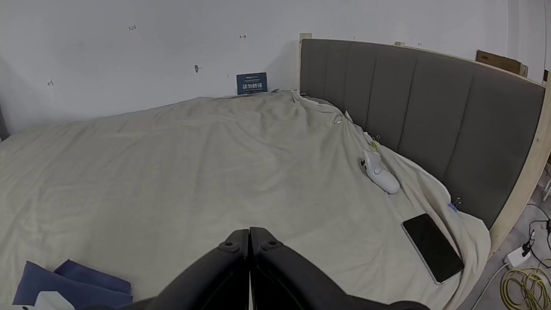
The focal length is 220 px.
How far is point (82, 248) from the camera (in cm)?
31.5
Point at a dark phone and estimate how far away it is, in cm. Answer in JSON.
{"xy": [428, 228], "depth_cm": 31.3}
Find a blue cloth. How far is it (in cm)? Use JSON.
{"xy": [88, 290], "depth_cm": 22.6}
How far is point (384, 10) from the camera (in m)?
1.21
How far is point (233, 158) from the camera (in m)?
0.60
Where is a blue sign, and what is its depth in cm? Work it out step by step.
Position in the image: (249, 83)
Endpoints: (237, 85), (266, 82)
Size in the image = √((266 - 237)² + (85 - 82)²) = 29 px
Actual size ≈ 17.3 cm
Depth = focal length · actual size / size in the image = 220 · 17.3 / 29 = 131.2 cm
